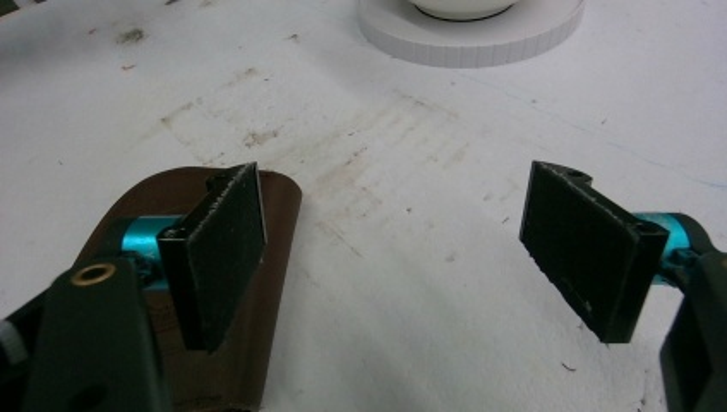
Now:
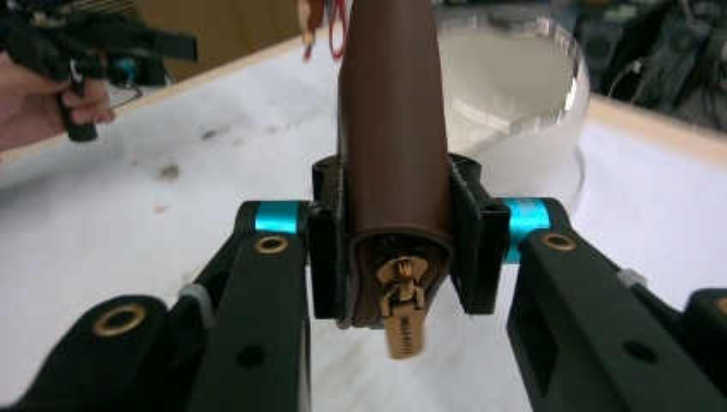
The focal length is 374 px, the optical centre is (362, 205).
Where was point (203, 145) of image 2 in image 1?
[168, 9]
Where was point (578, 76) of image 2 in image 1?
out of view
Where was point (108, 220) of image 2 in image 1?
[71, 82]
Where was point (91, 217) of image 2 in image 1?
[50, 80]
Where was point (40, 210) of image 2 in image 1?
out of view
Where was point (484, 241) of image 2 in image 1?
on the gripper
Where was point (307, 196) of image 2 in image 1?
[289, 41]
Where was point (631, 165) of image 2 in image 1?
out of view
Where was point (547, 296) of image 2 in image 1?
on the gripper
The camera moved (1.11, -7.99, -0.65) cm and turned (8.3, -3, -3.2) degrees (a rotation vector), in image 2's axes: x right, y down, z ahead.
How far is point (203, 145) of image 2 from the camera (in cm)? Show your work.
Same point in image 1: (168, 9)
Lens distortion: small
Without the rotation = (168, 9) rotated by (-8.3, 3, 3.2) degrees = (212, 68)
Parallax in y = 68 - 145 = -77 px
Pixels from centre = 68 - 205 = -137 px
Depth = (focal length * move down - pixels from centre * move ahead) / parallax = (374 * (-7.99) - (-137) * (-0.65)) / (-77) = (-2988.26 - 89.05) / (-77) = -3077.31 / (-77) = 40.0 cm
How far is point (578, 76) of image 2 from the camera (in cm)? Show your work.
Same point in image 1: out of view, so can't triangulate
Depth: about 20.6 cm
